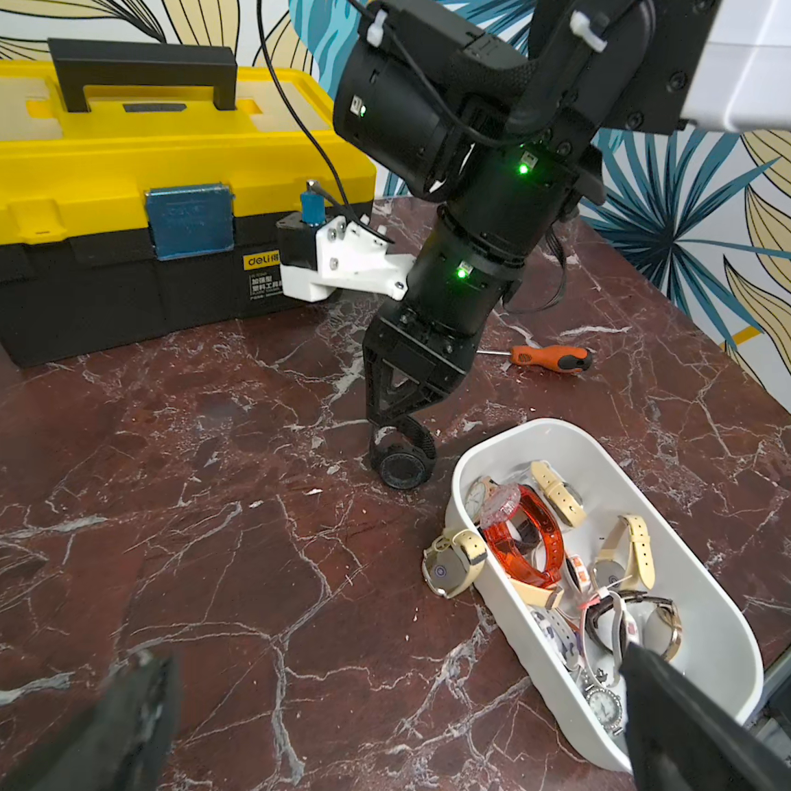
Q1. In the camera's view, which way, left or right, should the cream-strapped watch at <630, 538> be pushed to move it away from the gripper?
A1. Right

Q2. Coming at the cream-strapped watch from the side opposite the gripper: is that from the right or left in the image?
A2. Right

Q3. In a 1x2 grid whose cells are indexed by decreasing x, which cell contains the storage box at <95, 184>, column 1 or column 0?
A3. Column 1

